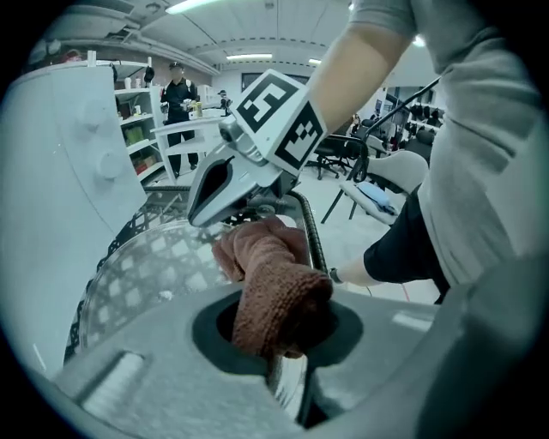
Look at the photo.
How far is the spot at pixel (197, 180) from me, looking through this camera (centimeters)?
15.6 cm
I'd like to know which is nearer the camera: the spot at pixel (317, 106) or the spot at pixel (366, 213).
the spot at pixel (317, 106)
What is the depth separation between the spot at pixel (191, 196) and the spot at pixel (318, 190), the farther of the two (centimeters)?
146.7 cm
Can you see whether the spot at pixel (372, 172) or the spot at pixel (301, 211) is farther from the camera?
the spot at pixel (372, 172)
